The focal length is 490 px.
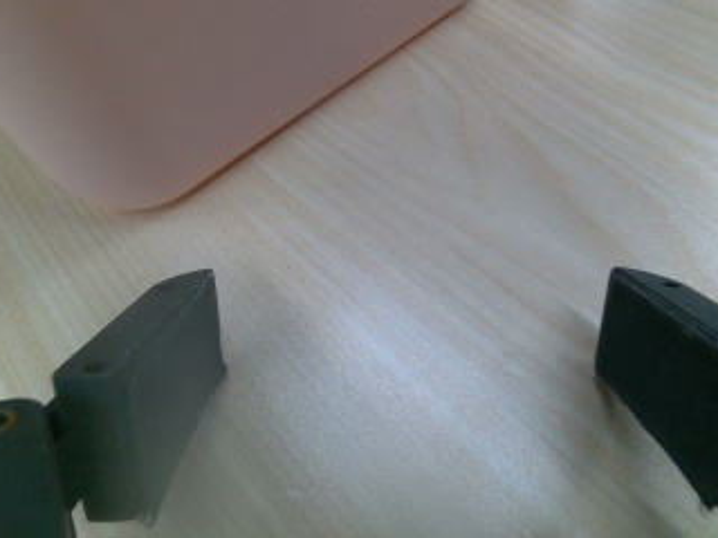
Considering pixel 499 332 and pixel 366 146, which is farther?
pixel 366 146

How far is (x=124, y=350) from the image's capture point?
6.5 centimetres

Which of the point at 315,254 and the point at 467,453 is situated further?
the point at 315,254

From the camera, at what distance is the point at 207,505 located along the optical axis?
0.092 meters

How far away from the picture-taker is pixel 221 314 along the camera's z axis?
0.111m

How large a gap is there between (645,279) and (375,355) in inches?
2.11

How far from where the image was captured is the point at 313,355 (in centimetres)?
10.6

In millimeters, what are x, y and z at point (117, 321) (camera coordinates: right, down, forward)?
(-36, 8, 73)

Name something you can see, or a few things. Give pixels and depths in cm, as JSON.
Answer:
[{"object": "pink box", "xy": [162, 90], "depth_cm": 10.0}]

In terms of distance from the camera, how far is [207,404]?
10.2 cm

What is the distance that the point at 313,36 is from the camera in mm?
120

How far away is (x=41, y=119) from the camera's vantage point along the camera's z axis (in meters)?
0.096

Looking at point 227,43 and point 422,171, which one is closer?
point 227,43

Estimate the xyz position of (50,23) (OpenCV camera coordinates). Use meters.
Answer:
(-0.050, -0.040, 0.080)

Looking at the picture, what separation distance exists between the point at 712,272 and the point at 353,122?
9.8 centimetres

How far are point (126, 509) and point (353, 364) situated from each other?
0.051 meters

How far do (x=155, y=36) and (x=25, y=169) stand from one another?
68 millimetres

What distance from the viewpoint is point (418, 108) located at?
0.140 metres
